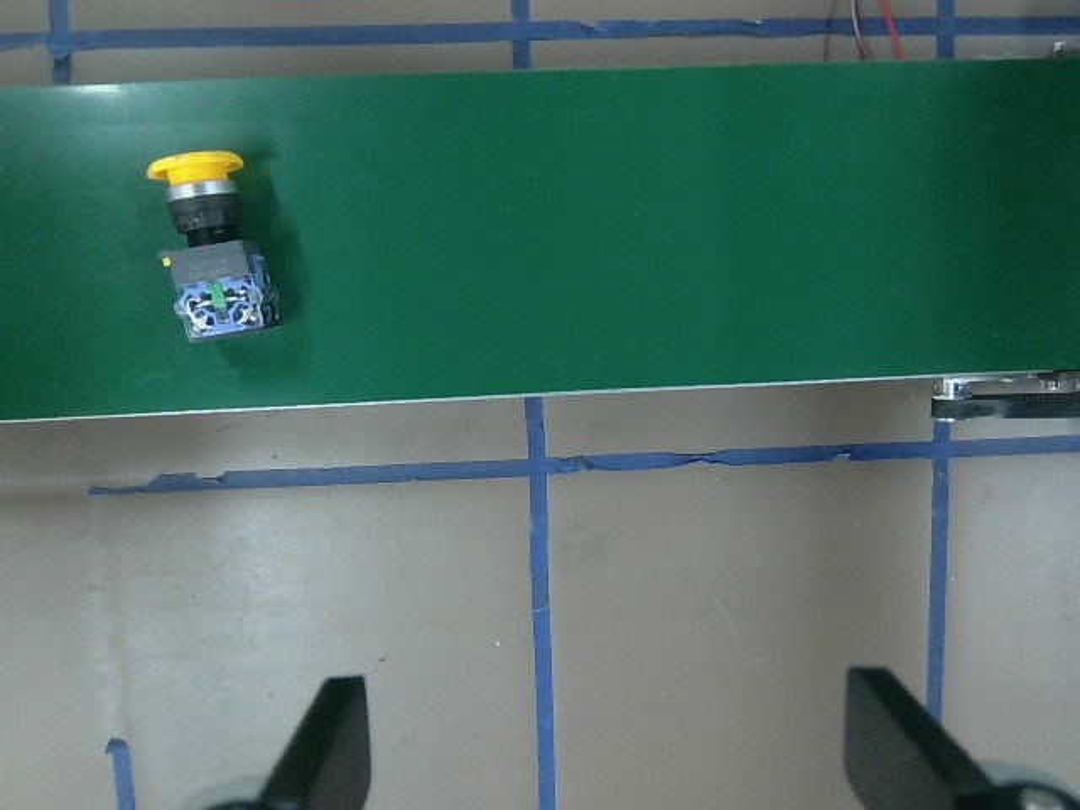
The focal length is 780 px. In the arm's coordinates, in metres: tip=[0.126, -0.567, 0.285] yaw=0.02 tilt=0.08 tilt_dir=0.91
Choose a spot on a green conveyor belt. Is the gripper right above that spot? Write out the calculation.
Green conveyor belt: pixel (478, 235)
Going straight down, the gripper lands at: (539, 483)
Error right in the image ≈ -0.029 m
Error up in the image ≈ 0.129 m
Image right, in the arm's axes = (cos(yaw), sin(yaw)) = (cos(0.02), sin(0.02)) = (1.000, 0.020)
Image up, in the arm's axes = (-sin(yaw), cos(yaw)) = (-0.020, 1.000)
Move = error right × image right + error up × image up = -0.029 × (1.000, 0.020) + 0.129 × (-0.020, 1.000) = (-0.032, 0.128) m
New position = tip + move = (0.126, -0.567) + (-0.032, 0.128) = (0.094, -0.439) m
Distance to move = √((-0.032)² + 0.128²) = 0.132 m
Lined up (within 0.02 m)? 0.132 ≥ 0.02, so no
